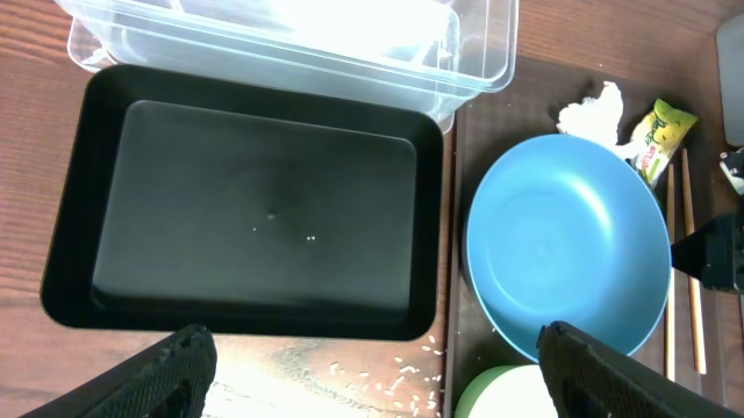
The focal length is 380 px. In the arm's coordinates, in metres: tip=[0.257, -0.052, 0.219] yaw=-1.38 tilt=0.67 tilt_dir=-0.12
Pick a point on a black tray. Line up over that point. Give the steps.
Black tray: at (249, 220)
Where the gripper would land: (308, 297)
Offset right in the picture ≈ -0.050 m
Offset up in the picture ≈ 0.063 m
Picture right, in the arm's axes = (cos(yaw), sin(yaw)) = (cos(-1.38), sin(-1.38)) = (0.190, -0.982)
Picture up, in the arm's axes = (-sin(yaw), cos(yaw)) = (0.982, 0.190)
Move = offset right × picture right + offset up × picture up = -0.050 × (0.190, -0.982) + 0.063 × (0.982, 0.190) = (0.052, 0.061) m
Goal = tip + move = (0.257, -0.052) + (0.052, 0.061) = (0.309, 0.009) m
Length of the move = √(0.052² + 0.061²) = 0.080 m
Lined up to begin with (within 0.02 m)? 0.080 ≥ 0.02, so no
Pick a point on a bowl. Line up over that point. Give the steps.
Bowl: at (566, 239)
Where the gripper would land: (308, 297)
Offset right in the picture ≈ 0.248 m
Offset up in the picture ≈ 0.055 m
Picture right, in the arm's axes = (cos(yaw), sin(yaw)) = (cos(-1.38), sin(-1.38)) = (0.190, -0.982)
Picture up, in the arm's axes = (-sin(yaw), cos(yaw)) = (0.982, 0.190)
Move = offset right × picture right + offset up × picture up = 0.248 × (0.190, -0.982) + 0.055 × (0.982, 0.190) = (0.101, -0.233) m
Goal = tip + move = (0.257, -0.052) + (0.101, -0.233) = (0.358, -0.285) m
Length of the move = √(0.101² + (-0.233)²) = 0.254 m
Lined up to begin with (within 0.02 m)? 0.254 ≥ 0.02, so no
